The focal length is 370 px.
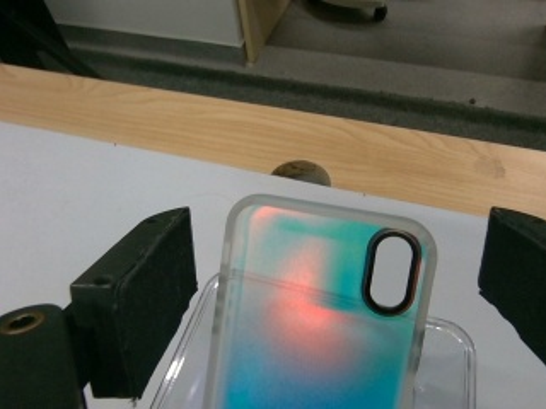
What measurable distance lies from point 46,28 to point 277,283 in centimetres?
153.6

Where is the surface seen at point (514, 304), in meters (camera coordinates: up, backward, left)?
(-0.023, -0.081, -0.056)

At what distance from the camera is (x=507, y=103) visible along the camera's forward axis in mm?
1219

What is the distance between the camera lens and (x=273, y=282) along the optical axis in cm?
13.5

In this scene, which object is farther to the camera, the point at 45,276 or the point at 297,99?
the point at 297,99

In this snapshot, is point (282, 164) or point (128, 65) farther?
point (128, 65)

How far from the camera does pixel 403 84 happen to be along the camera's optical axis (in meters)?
1.316

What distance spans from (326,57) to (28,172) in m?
1.345

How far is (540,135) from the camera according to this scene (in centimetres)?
112.4

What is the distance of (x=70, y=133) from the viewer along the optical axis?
1.149 feet

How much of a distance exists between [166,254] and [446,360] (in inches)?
6.49

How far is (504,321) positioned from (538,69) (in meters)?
1.537

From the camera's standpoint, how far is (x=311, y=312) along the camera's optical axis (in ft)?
0.429

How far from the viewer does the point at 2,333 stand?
0.211 feet

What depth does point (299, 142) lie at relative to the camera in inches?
12.60

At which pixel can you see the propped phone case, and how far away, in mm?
[319, 314], 130 mm

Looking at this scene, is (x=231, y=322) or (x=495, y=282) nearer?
(x=495, y=282)

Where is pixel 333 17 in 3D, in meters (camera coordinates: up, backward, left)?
(0.834, -1.628, -0.271)
